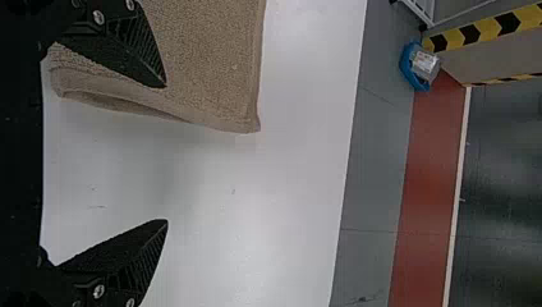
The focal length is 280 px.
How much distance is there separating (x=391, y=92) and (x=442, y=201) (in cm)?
108.7

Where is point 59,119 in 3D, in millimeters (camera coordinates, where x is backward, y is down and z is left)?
(-192, -23, 150)

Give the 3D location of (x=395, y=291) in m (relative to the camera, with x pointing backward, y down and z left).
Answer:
(-1.869, 0.940, -0.817)

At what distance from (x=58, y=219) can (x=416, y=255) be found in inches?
89.64

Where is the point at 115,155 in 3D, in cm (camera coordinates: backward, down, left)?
(-21.2, 0.2, 12.3)

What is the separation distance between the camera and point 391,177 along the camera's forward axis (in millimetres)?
1819

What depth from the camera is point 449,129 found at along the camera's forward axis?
7.528 ft

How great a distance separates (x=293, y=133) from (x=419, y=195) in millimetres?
2041

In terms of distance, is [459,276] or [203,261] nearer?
[203,261]

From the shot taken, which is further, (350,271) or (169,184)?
(350,271)

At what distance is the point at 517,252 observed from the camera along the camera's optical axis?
3.337 meters

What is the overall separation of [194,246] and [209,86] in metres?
0.144

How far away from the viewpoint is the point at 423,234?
2.071 meters

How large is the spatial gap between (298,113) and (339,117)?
68 mm

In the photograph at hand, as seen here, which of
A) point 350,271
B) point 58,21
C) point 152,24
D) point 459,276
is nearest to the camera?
point 58,21

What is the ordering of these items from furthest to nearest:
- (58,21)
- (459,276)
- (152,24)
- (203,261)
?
(459,276)
(203,261)
(152,24)
(58,21)

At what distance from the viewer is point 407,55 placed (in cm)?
181.6

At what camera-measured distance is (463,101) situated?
2452mm

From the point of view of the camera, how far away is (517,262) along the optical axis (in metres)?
3.318

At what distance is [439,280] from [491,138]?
1.617 m

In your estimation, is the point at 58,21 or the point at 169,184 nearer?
the point at 58,21

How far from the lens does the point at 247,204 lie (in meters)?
0.280

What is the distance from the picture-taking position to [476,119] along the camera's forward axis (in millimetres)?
2613
